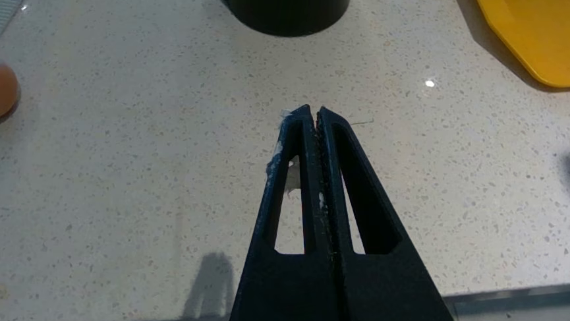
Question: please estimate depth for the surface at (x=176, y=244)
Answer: ~321 mm.

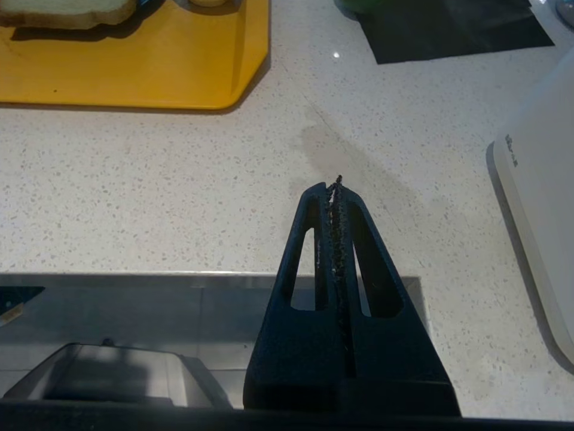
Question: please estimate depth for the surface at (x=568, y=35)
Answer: ~508 mm.

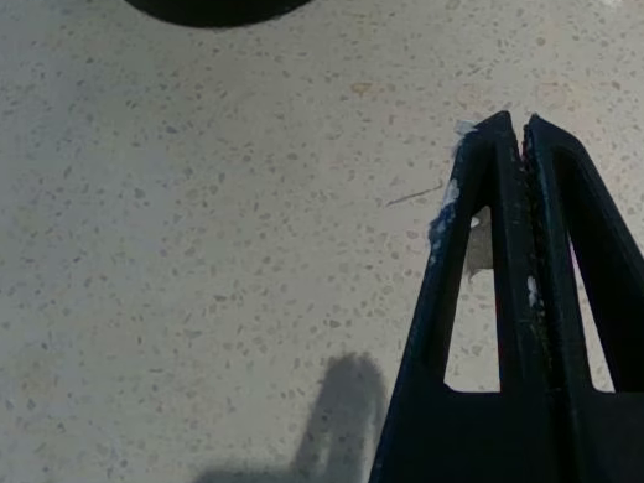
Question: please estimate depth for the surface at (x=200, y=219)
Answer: ~343 mm.

